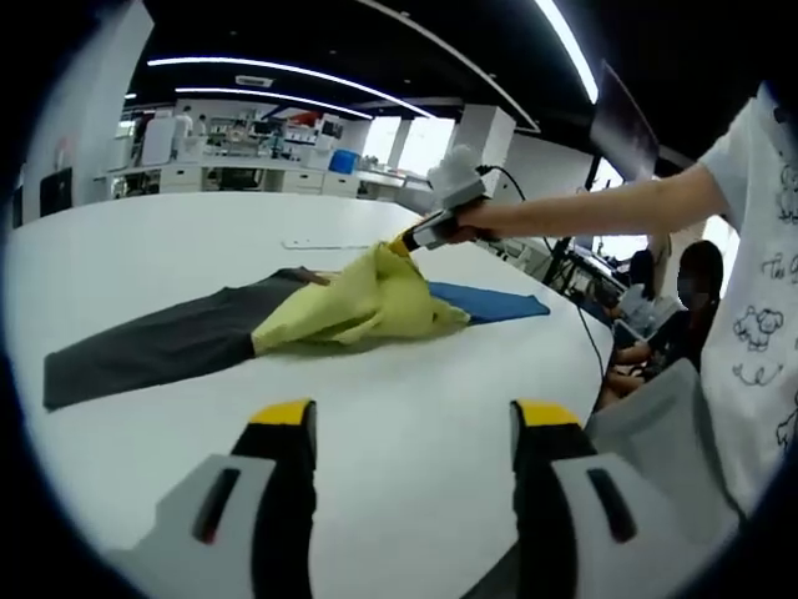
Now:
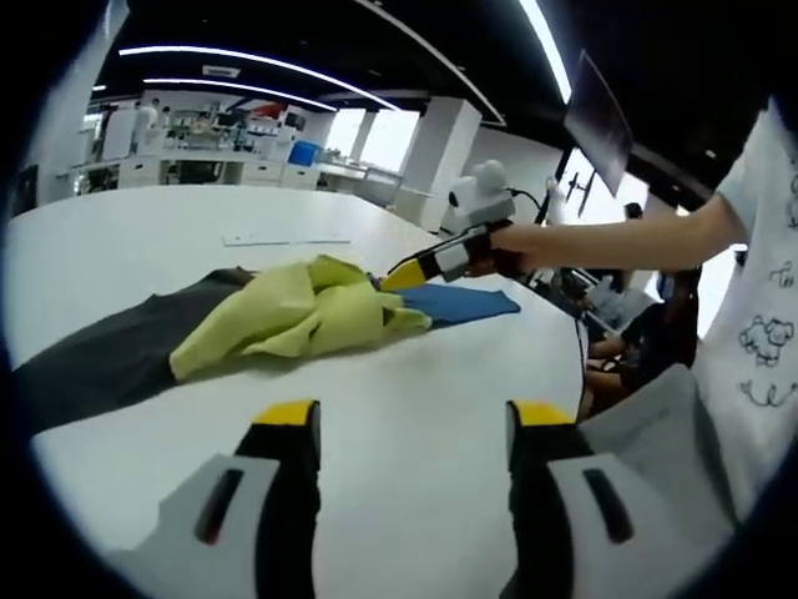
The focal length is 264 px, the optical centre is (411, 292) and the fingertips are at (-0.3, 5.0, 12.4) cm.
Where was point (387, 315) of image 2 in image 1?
[436, 315]
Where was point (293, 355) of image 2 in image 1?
[356, 340]
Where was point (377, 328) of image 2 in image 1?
[427, 323]
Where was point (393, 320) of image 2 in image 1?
[439, 317]
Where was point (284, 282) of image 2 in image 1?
[350, 280]
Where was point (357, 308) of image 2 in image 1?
[412, 306]
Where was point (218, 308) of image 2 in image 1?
[289, 299]
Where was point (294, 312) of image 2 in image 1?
[360, 305]
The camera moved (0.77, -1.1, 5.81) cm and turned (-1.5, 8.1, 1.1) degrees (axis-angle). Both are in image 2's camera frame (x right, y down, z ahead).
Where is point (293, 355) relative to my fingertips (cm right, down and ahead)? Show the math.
Same point in image 1: (356, 340)
Lens distortion: too large to triangulate
Depth ≈ 22.4 cm
Right of the camera ≈ -11.0 cm
Down from the camera ≈ 5.9 cm
Offset = (right, down, depth) - fingertips = (-11.0, 5.9, 22.4) - (-0.3, 5.0, 12.4) = (-10.7, 0.9, 10.0) cm
Would closing now pinch that exact spot? no
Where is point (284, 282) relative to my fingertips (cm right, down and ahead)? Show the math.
Same point in image 1: (350, 280)
Lens distortion: too large to triangulate
Depth ≈ 25.3 cm
Right of the camera ≈ -13.2 cm
Down from the camera ≈ -1.0 cm
Offset = (right, down, depth) - fingertips = (-13.2, -1.0, 25.3) - (-0.3, 5.0, 12.4) = (-12.9, -6.0, 12.9) cm
Would closing now pinch that exact spot? no
